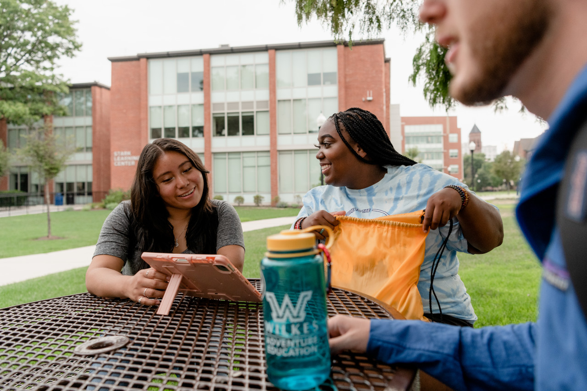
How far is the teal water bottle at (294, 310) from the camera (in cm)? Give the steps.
Edges: (289, 230), (304, 390)
True size ≈ 33.6 cm
Size in pixels = sqrt((304 - 289)^2 + (390 - 230)^2) = 161 px
Focal length ≈ 390 px
Depth = focal length * true size / size in pixels = 390 * 33.6 / 161 = 81.4 cm
